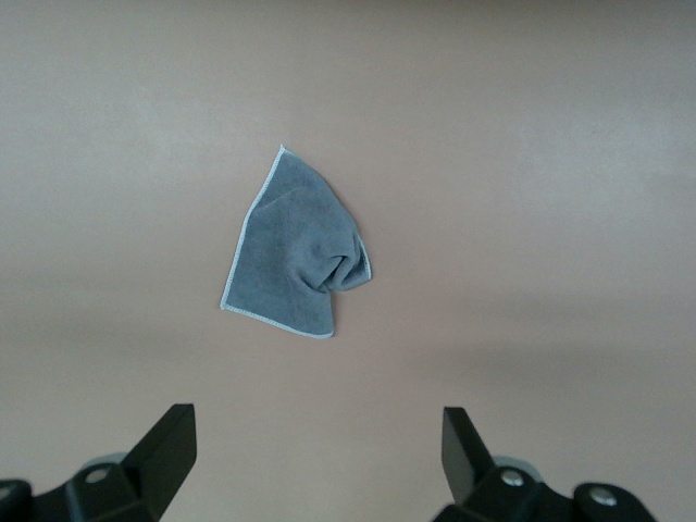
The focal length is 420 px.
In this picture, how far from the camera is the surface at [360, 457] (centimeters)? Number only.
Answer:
60
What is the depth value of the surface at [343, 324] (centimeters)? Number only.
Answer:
57
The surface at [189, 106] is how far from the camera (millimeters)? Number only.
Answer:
535
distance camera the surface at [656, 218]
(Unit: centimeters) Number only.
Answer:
54
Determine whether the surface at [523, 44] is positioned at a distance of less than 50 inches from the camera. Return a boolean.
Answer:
True
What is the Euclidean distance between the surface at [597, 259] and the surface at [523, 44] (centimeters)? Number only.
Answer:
29
